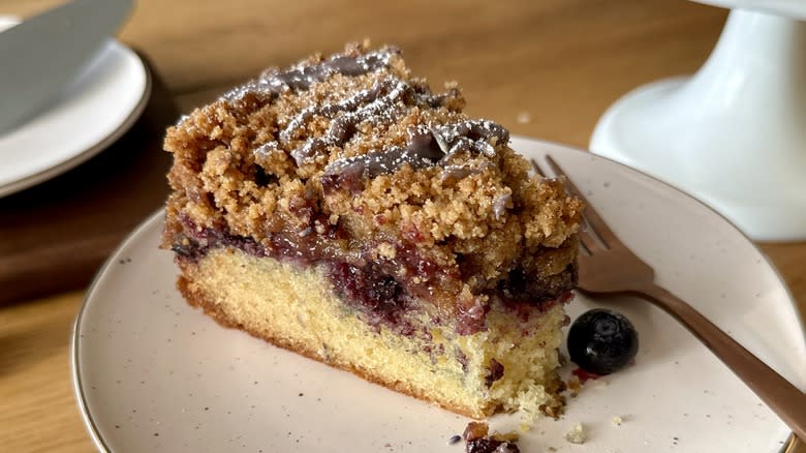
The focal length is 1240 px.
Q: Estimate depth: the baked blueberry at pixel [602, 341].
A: Roughly 28.8 cm.
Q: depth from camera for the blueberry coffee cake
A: The depth is 27.8 cm.
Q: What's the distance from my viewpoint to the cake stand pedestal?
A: Maybe 37.0 cm.
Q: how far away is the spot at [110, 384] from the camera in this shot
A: I'd estimate 28.8 cm.
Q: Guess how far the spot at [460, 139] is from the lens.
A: Around 28.5 cm.
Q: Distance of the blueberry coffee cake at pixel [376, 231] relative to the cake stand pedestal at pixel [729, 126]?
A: Best guess: 14.1 cm.
